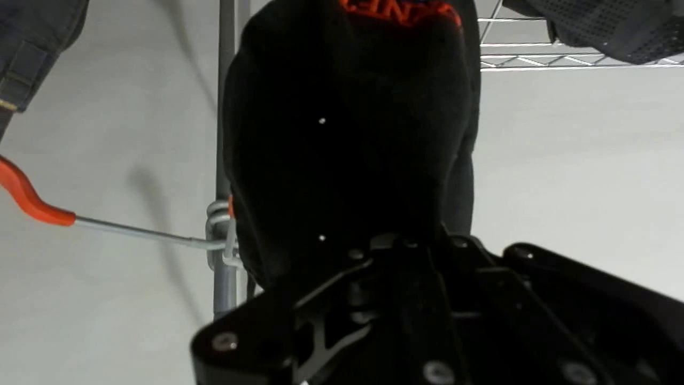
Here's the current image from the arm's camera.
Estimate how far point (538, 264) lies from point (486, 81) in the physical scene. A rough figure will do.
81 centimeters.
Point (206, 319) is it farther from camera than point (538, 264)?
Yes.
Measure the straight-line distance from point (206, 319) to point (115, 169). A rough figure will do.
37 centimeters.
i need the depth for point (196, 162)
A rough figure will do.
78 centimeters.
Is point (115, 169) less than 100 centimeters from the camera?
Yes.
